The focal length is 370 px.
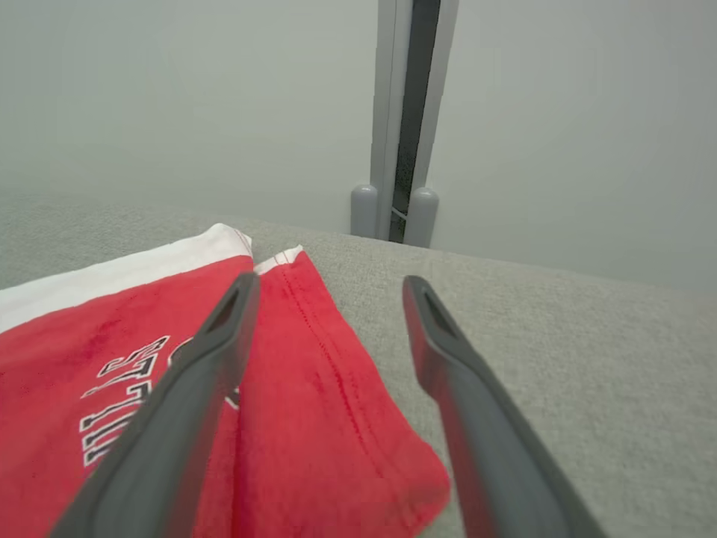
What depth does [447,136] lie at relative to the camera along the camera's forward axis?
461mm

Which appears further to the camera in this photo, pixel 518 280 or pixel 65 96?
pixel 65 96

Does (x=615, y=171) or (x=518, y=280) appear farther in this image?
(x=615, y=171)

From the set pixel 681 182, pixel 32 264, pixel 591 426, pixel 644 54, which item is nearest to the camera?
pixel 591 426

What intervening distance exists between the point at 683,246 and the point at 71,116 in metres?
0.90

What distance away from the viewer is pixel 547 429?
0.14 meters

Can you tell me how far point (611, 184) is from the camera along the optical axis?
1.490 feet

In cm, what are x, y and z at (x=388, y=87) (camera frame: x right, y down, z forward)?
(3.6, -21.6, 43.5)

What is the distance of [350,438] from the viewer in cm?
13.1

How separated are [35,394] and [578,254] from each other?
0.59 meters

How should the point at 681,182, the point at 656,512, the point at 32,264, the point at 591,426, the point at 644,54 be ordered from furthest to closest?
the point at 681,182, the point at 644,54, the point at 32,264, the point at 591,426, the point at 656,512

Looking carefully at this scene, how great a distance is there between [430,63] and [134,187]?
512mm

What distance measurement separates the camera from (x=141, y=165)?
0.57 metres

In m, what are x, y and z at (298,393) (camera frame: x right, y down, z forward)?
(-0.024, 0.049, 0.145)

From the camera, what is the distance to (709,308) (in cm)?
21.3

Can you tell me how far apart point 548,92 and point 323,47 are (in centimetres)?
25.6

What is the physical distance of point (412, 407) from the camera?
0.15 m

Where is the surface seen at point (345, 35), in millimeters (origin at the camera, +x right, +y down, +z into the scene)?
(-14, -261, 403)

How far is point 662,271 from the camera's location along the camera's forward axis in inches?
20.24

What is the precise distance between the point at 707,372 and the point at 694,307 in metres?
0.06

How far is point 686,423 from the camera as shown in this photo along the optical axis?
150mm

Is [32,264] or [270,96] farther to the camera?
[270,96]
